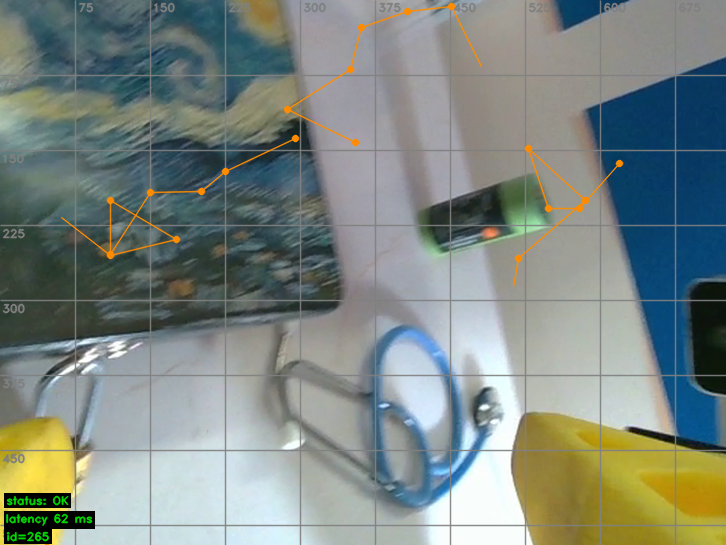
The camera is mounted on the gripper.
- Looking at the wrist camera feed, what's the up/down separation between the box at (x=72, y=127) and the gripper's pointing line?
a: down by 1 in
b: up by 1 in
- b
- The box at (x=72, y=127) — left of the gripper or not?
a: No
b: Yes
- b
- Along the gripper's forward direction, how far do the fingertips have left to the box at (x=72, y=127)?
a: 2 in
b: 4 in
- b
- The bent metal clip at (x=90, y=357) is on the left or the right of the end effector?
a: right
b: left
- b
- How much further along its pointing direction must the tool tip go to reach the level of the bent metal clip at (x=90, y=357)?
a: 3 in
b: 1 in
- a
